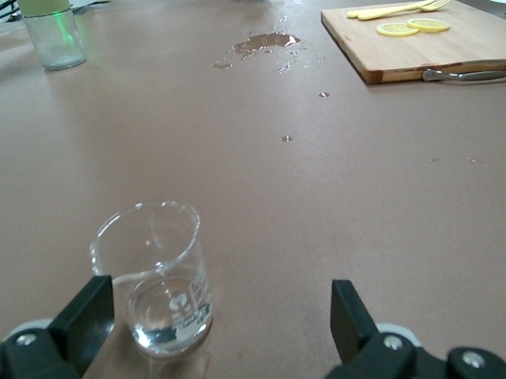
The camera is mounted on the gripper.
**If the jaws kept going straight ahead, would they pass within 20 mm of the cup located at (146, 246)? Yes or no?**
No.

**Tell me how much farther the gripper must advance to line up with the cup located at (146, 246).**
4 cm.

